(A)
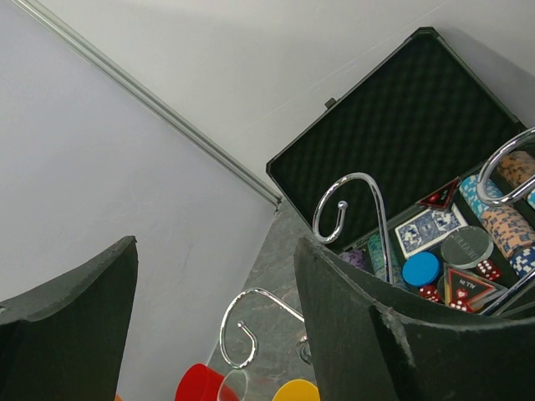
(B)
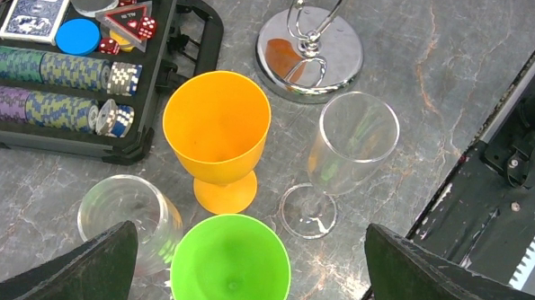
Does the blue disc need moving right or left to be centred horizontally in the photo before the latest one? left
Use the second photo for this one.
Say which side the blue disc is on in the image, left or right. left
